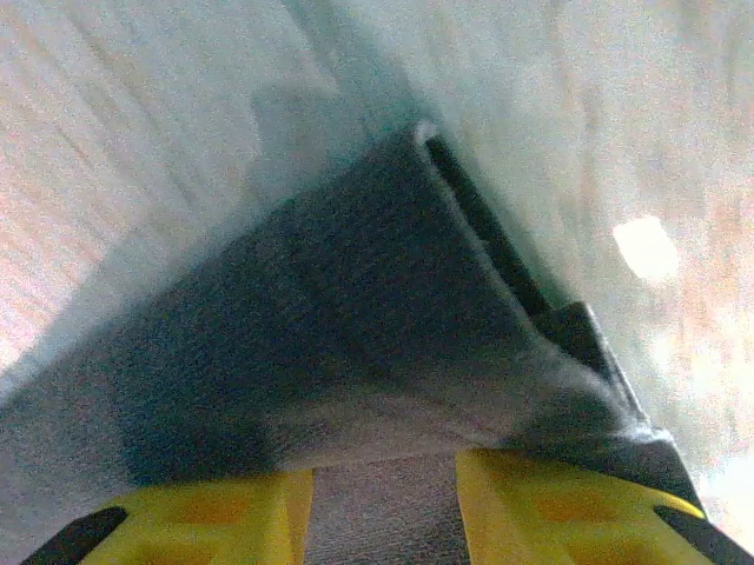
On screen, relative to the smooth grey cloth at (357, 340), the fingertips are lower.
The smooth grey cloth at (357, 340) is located 4.2 centimeters from the end effector's fingertips.
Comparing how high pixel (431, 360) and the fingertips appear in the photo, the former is higher.
